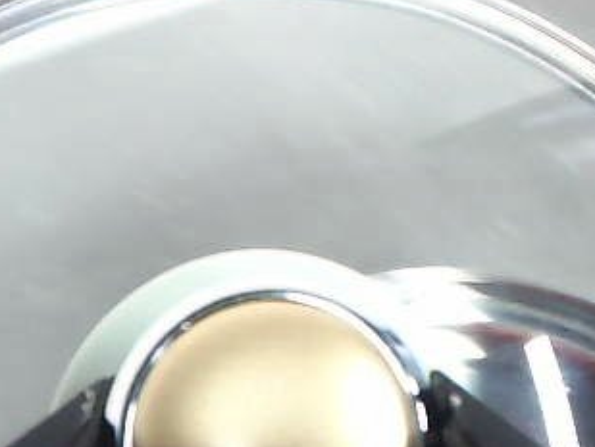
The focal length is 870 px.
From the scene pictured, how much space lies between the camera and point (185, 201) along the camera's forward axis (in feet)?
2.08

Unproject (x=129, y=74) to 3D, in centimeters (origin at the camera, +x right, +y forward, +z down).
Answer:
(-14.3, 74.2, -12.7)

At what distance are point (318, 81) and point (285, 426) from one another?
2.044ft

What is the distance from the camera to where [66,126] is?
0.70 meters

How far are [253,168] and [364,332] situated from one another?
54.2 cm

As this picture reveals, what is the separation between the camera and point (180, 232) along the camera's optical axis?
0.62 meters

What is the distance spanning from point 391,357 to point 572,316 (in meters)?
0.18

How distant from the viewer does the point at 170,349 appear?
10.9 centimetres

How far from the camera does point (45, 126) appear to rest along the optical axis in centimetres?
70.5

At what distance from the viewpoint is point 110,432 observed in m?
0.11

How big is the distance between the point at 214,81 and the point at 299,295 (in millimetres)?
626

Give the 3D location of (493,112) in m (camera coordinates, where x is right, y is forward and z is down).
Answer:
(0.147, 0.662, -0.083)

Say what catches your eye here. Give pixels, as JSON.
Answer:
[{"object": "glass lid", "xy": [27, 205]}]

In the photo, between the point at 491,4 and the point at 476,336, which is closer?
the point at 491,4

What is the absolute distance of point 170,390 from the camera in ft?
0.35

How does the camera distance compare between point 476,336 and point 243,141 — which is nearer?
point 476,336

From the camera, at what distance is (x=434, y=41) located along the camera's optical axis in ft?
2.39

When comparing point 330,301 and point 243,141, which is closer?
point 330,301
